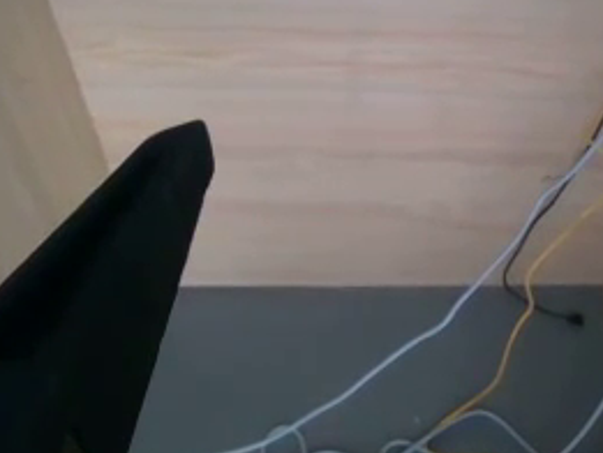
Operator: whats closer to the camera the surface at (370, 47) or the surface at (437, 410)
Robot: surface at (370, 47)
Operator: Next: the surface at (333, 179) or the surface at (527, 40), which is closer to the camera?
Robot: surface at (527, 40)
Operator: Note to self: check how much farther the surface at (405, 296) is from the camera than the surface at (3, 234). Measure in centimetres. Leave out the unit.
Robot: 43.8
Operator: Distance of the surface at (444, 225) from the lens, in centimetres? Leave out the unit.
Robot: 114.2
